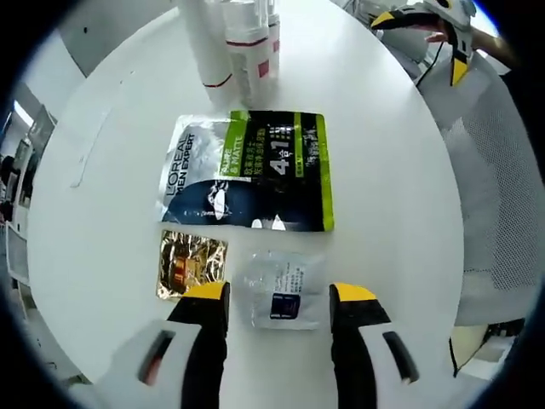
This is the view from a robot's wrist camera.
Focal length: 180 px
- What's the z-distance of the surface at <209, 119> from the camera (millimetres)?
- ~167mm
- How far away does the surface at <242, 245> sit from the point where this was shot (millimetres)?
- ~137mm
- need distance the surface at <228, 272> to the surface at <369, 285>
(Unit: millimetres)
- ~119mm
